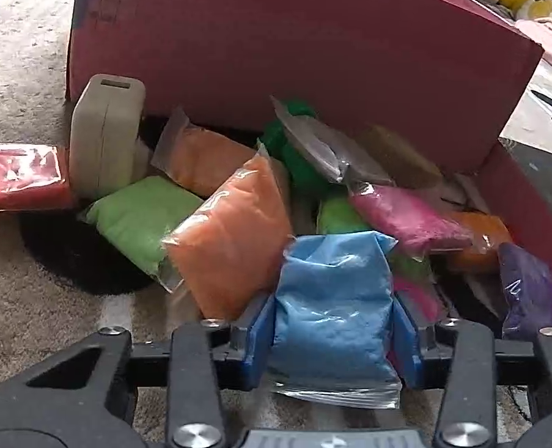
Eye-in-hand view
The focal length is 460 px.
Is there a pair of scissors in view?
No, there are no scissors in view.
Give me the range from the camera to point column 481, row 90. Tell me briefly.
25.1 cm.
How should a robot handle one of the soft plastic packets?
Grip it gently around its middle so that the thin plastic does not tear.
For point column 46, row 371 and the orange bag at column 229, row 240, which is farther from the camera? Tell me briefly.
The orange bag at column 229, row 240, I'd say.
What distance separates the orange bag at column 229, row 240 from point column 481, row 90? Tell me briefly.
Approximately 19.3 cm.
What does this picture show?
A black gripper is at a small blue packet, with other colorful plastic packets and a pale block-like object scattered in front of a maroon box.
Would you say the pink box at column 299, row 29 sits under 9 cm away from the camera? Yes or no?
No
